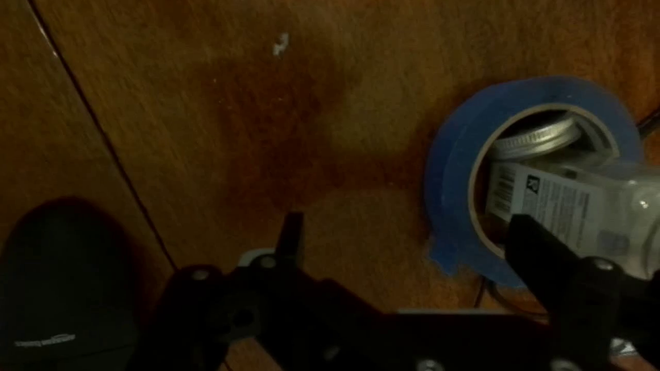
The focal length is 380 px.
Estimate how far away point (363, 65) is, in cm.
18.4
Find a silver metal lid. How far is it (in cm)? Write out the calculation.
Location: (539, 140)
Edge pixels: (529, 130), (539, 155)
Size in pixels = √((539 - 529)² + (155 - 130)²) = 27 px
Actual size ≈ 1.2 cm
Distance = focal length × actual size / size in pixels = 380 × 1.2 / 27 = 16.9 cm
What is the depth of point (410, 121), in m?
0.196
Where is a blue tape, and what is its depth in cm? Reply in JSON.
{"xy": [507, 98], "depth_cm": 17.7}
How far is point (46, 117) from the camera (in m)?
0.165
